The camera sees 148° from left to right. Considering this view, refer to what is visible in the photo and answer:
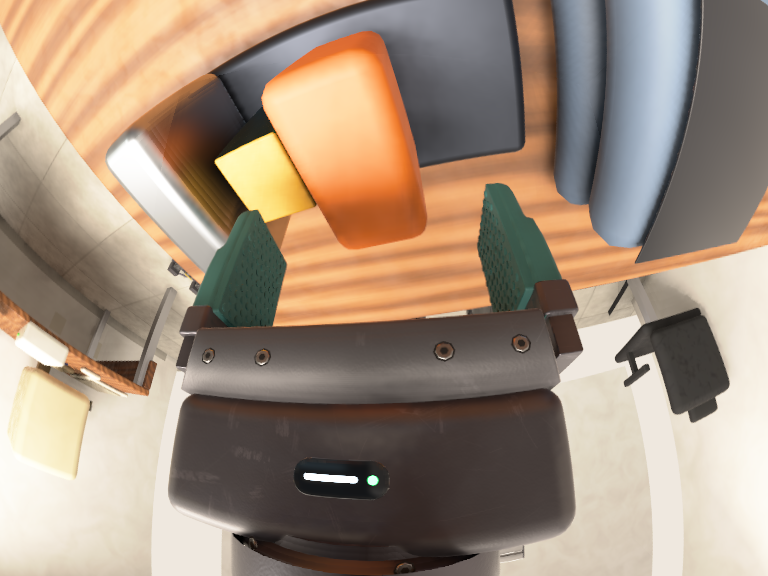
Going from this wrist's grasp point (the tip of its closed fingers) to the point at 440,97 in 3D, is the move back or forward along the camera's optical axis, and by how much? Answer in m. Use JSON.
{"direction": "forward", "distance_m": 0.045}

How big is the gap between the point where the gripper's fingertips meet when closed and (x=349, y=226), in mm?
18

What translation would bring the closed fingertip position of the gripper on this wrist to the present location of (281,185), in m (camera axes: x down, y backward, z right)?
(-0.027, -0.015, -0.049)

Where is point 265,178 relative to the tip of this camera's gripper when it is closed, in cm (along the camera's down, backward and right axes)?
(-3.0, -1.1, -5.7)

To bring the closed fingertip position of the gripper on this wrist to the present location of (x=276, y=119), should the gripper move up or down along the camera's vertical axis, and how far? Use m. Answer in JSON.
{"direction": "up", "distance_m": 0.037}

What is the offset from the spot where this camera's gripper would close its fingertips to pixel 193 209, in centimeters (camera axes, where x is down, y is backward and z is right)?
(-1.4, -0.3, -9.6)

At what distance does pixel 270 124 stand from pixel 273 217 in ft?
0.18

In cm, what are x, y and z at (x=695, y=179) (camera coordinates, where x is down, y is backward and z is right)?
(-7.0, -10.7, 20.1)

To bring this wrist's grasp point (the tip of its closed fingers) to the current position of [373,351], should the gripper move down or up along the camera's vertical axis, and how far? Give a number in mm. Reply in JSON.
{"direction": "down", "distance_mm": 41}

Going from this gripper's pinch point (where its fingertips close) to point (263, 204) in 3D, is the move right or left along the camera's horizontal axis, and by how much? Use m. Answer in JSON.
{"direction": "left", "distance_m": 0.063}

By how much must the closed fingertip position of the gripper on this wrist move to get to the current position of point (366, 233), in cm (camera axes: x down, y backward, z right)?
(0.0, -1.7, -0.4)

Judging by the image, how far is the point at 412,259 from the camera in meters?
0.36

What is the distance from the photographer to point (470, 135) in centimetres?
19.6

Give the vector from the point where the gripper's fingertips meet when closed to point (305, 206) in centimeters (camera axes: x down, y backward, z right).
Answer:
(-1.8, -2.7, -3.8)

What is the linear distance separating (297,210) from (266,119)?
0.06 m

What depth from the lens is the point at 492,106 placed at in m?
0.17

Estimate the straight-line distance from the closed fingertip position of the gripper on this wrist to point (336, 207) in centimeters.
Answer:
2.0

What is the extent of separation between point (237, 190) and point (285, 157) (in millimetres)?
37

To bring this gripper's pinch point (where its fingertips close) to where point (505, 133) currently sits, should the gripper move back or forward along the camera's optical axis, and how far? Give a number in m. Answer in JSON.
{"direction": "forward", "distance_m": 0.064}

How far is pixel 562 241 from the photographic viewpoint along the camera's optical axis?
0.32 m
